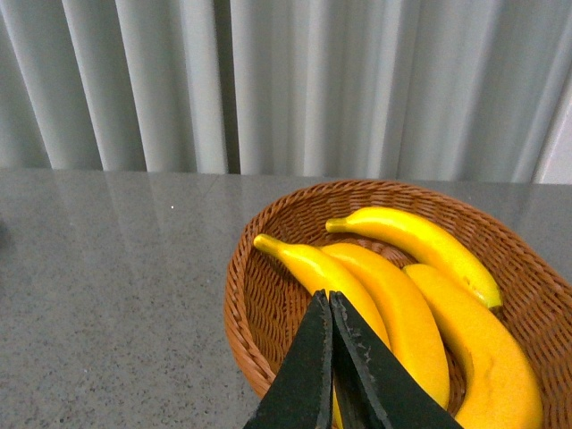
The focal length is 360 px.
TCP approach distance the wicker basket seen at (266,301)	0.15 m.
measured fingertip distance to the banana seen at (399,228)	0.31 m.
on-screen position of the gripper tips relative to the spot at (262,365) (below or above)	Above.
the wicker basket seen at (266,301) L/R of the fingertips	Left.
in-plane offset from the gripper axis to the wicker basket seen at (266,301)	Left 0.03 m and down 0.14 m.
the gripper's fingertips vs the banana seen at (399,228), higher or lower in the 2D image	Lower.
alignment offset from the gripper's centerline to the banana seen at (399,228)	Right 0.11 m and down 0.13 m.
